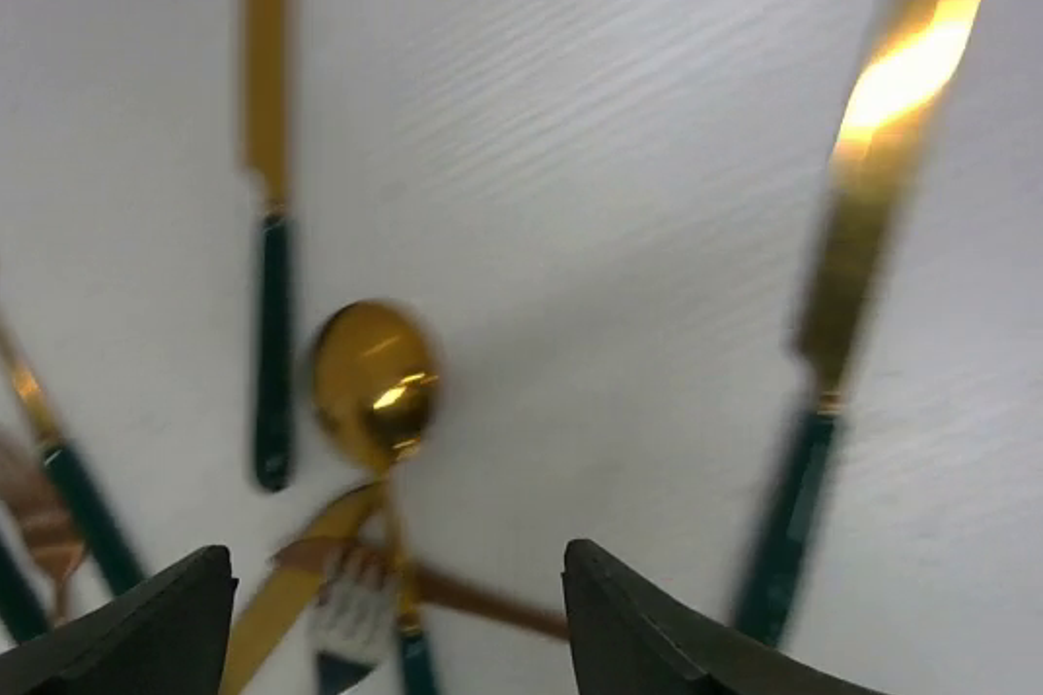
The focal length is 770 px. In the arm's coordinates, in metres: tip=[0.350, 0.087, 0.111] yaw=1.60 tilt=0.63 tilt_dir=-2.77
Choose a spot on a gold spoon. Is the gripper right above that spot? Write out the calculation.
Gold spoon: at (374, 370)
Spot straight below the gripper: (474, 447)
Gap right in the image ~ -0.027 m
Gap up in the image ~ 0.024 m
Image right, in the arm's axes = (cos(yaw), sin(yaw)) = (cos(1.60), sin(1.60)) = (-0.029, 1.000)
Image up, in the arm's axes = (-sin(yaw), cos(yaw)) = (-1.000, -0.029)
Move = gap right * image right + gap up * image up = -0.027 * (-0.029, 1.000) + 0.024 * (-1.000, -0.029) = (-0.023, -0.028) m
Target = tip + move = (0.350, 0.087) + (-0.023, -0.028) = (0.327, 0.059) m
Length of the move = sqrt((-0.023)**2 + (-0.028)**2) = 0.036 m
Lined up (within 0.02 m)? 0.036 >= 0.02, so no
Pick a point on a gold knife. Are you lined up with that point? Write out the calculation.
Gold knife: at (911, 65)
Spot straight below the gripper: (474, 447)
Gap right in the image ~ 0.102 m
Gap up in the image ~ 0.097 m
Image right, in the arm's axes = (cos(yaw), sin(yaw)) = (cos(1.60), sin(1.60)) = (-0.029, 1.000)
Image up, in the arm's axes = (-sin(yaw), cos(yaw)) = (-1.000, -0.029)
Move = gap right * image right + gap up * image up = 0.102 * (-0.029, 1.000) + 0.097 * (-1.000, -0.029) = (-0.100, 0.099) m
Target = tip + move = (0.350, 0.087) + (-0.100, 0.099) = (0.250, 0.186) m
Length of the move = sqrt((-0.100)**2 + 0.099**2) = 0.141 m
Lined up (within 0.02 m)? 0.141 >= 0.02, so no
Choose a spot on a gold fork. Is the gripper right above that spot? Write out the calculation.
Gold fork: at (55, 546)
Spot straight below the gripper: (474, 447)
Gap right in the image ~ -0.148 m
Gap up in the image ~ -0.042 m
Image right, in the arm's axes = (cos(yaw), sin(yaw)) = (cos(1.60), sin(1.60)) = (-0.029, 1.000)
Image up, in the arm's axes = (-sin(yaw), cos(yaw)) = (-1.000, -0.029)
Move = gap right * image right + gap up * image up = -0.148 * (-0.029, 1.000) + (-0.042) * (-1.000, -0.029) = (0.046, -0.147) m
Target = tip + move = (0.350, 0.087) + (0.046, -0.147) = (0.396, -0.060) m
Length of the move = sqrt(0.046**2 + (-0.147)**2) = 0.154 m
Lined up (within 0.02 m)? 0.154 >= 0.02, so no
